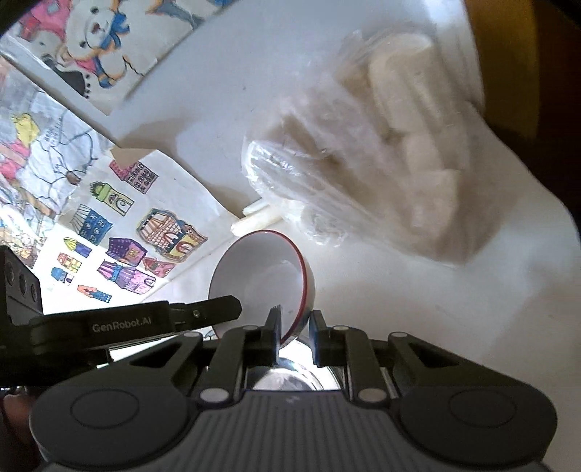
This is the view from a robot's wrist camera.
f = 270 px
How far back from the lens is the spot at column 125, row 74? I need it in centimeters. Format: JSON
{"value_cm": 17.7}
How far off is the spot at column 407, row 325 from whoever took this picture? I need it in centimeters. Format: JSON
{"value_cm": 20.8}
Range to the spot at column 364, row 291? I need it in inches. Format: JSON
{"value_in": 9.6}
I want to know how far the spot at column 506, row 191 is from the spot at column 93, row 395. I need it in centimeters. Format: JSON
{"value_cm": 30.0}
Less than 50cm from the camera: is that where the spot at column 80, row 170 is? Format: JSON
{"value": true}
